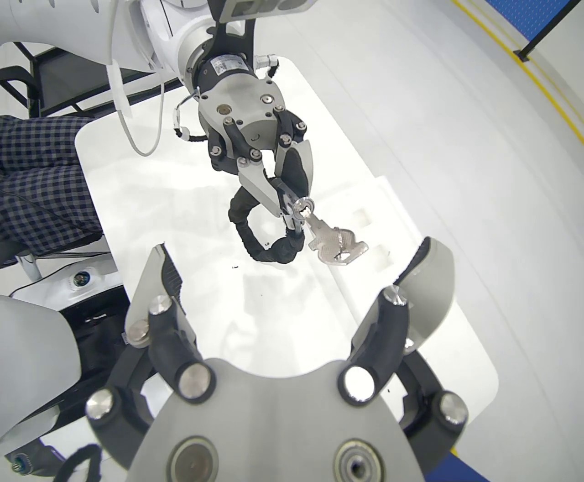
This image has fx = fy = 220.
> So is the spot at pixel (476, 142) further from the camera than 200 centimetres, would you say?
no
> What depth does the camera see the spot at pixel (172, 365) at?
Depth: 2.6 inches.
